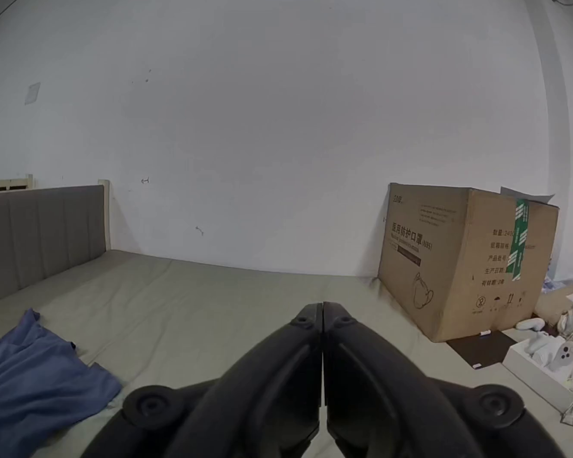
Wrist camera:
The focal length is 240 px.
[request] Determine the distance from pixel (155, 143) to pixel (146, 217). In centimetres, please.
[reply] It's about 37.6 centimetres.
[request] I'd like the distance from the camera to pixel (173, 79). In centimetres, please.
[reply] The depth is 101.9 centimetres.
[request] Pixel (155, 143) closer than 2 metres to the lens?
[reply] yes
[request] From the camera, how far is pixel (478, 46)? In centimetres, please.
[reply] Roughly 90.1 centimetres.
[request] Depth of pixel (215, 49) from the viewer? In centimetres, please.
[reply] It's 98.7 centimetres away.
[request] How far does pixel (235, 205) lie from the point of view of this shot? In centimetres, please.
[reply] Maybe 114.5 centimetres.
